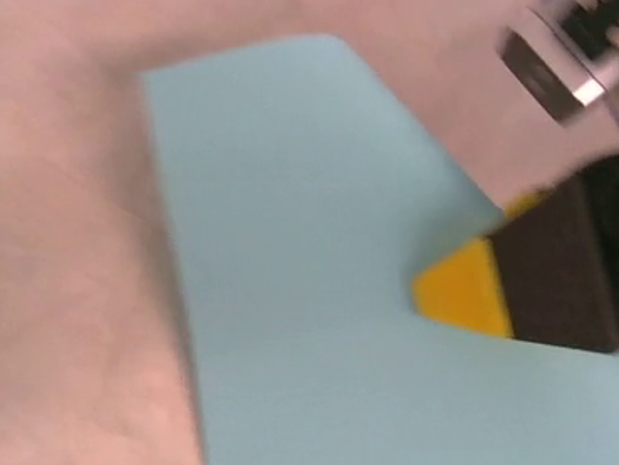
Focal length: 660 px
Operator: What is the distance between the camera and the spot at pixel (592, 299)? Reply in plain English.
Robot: About 21 centimetres.
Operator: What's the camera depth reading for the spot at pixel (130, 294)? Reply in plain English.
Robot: The spot at pixel (130, 294) sits about 27 centimetres away.
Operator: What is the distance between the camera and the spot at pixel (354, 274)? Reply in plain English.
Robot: The spot at pixel (354, 274) sits about 25 centimetres away.
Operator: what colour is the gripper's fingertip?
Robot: Yellow-orange
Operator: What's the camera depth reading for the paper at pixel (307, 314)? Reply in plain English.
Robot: Maybe 26 centimetres.
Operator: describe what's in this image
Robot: A flat, pale blue sheet-like object lies on a pinkish surface, with a dark gripper finger with a yellow tip reaching over it from the right.
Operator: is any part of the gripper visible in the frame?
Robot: Yes, on the right side
